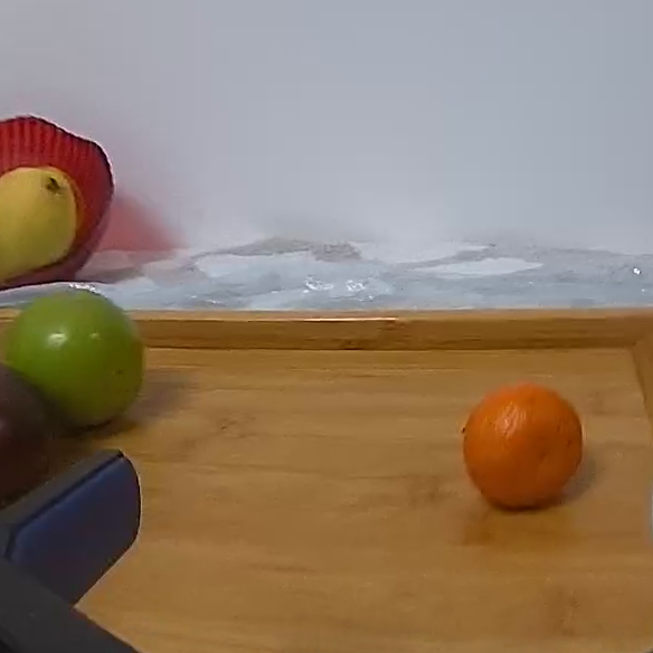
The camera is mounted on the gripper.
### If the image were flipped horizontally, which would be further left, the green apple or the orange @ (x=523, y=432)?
the orange

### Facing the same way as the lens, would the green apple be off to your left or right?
left

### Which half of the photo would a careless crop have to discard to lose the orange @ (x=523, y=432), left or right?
right

